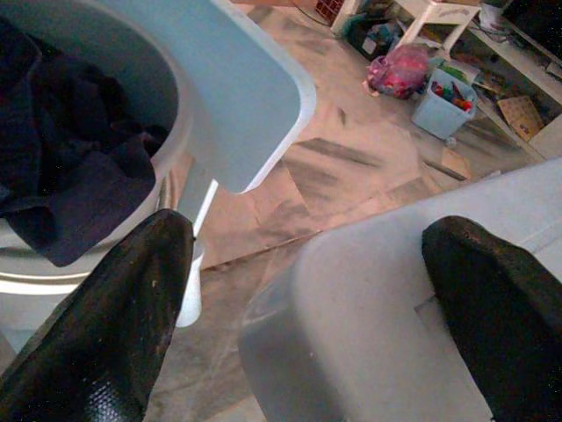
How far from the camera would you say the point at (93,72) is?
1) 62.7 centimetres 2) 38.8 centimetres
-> 2) 38.8 centimetres
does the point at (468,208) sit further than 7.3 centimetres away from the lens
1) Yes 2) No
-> 1) Yes
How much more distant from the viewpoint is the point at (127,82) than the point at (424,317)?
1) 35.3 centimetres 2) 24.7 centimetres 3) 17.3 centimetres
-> 1) 35.3 centimetres
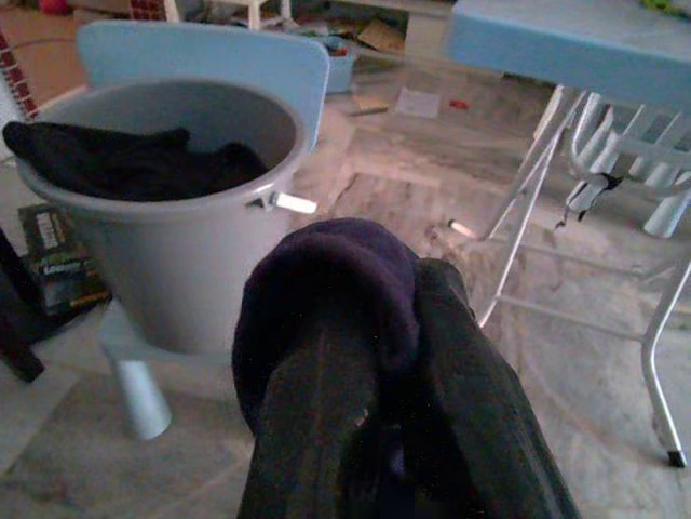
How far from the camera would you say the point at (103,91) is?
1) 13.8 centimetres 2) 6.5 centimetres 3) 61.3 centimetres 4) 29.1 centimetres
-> 3) 61.3 centimetres
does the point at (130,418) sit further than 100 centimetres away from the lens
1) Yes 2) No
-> 2) No
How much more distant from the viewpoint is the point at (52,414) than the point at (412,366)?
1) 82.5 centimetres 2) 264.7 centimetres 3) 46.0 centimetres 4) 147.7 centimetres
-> 1) 82.5 centimetres
